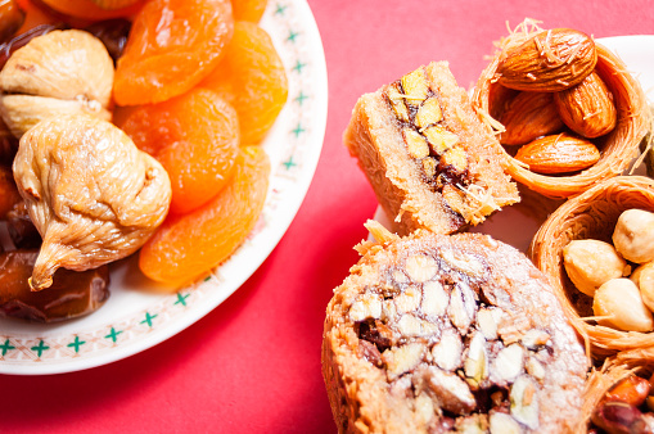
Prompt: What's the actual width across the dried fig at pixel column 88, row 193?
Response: approx. 3.6 centimeters

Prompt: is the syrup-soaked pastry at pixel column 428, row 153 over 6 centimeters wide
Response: no

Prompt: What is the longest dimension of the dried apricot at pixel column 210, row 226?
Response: approx. 4.0 centimeters

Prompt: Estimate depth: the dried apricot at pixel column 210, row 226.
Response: approx. 21.7 centimeters

